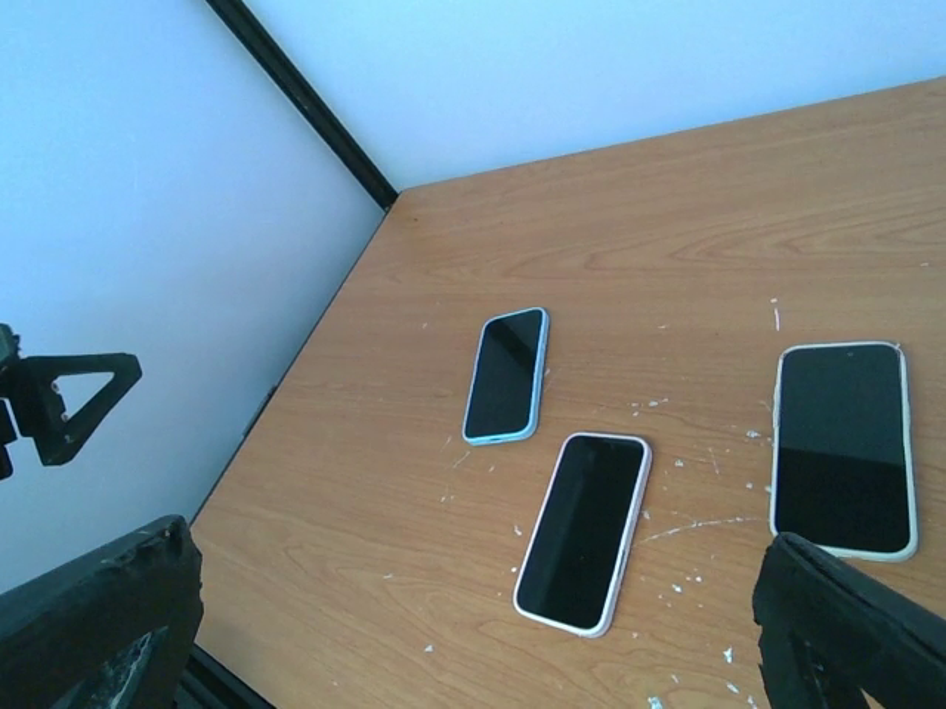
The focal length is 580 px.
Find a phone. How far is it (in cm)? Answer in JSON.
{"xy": [580, 545], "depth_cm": 42.5}
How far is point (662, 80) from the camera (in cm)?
63.6
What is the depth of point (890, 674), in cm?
6.5
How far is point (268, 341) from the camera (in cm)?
88.0
